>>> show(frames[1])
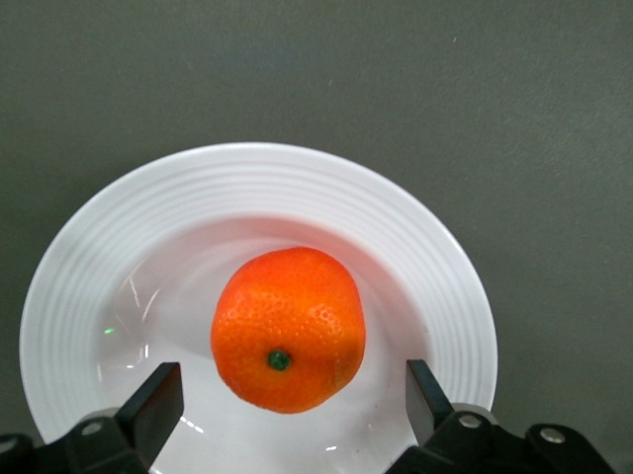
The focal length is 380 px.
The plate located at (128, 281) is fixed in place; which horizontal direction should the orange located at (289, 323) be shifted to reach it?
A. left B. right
A
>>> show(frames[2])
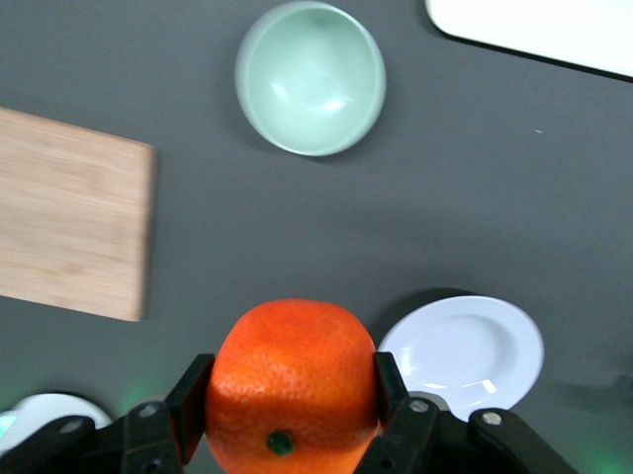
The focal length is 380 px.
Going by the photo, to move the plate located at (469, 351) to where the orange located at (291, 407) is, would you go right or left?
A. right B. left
B
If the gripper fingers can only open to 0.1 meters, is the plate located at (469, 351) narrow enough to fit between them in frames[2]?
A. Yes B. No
B
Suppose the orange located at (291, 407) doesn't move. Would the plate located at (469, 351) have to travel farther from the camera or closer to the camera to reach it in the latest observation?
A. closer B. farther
A
